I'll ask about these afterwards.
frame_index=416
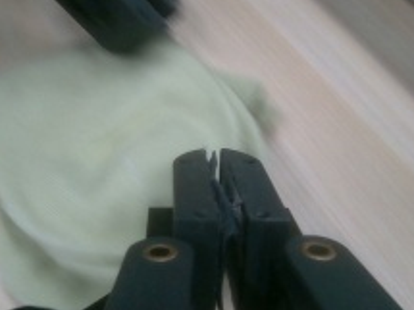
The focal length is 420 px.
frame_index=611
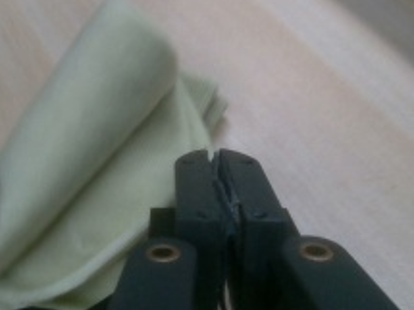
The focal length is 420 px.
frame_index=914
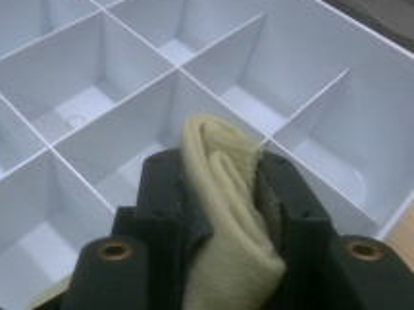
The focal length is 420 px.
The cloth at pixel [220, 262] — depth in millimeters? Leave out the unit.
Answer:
77
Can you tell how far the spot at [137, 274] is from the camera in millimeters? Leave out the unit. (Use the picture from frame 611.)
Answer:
61
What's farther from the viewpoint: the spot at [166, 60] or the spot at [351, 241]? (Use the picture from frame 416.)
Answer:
spot at [166, 60]
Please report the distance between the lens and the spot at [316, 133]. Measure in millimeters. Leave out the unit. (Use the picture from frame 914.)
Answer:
276
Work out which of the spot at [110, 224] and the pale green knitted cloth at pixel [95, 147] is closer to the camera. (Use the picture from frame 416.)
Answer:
spot at [110, 224]
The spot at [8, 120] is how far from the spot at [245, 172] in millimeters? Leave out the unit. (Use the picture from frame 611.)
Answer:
105
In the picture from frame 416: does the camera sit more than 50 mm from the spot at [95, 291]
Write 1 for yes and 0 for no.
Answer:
1
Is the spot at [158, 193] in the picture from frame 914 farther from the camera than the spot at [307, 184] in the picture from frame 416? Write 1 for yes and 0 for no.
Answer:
0
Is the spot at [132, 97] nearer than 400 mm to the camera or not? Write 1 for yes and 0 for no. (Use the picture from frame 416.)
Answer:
1
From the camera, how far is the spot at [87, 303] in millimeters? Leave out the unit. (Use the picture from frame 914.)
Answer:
55
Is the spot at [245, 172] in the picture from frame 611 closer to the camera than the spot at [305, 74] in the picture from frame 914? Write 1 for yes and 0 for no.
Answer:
1
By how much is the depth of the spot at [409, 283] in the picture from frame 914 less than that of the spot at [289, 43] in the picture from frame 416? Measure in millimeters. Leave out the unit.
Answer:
106
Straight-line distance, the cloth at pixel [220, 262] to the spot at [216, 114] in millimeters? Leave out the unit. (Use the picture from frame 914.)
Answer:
150
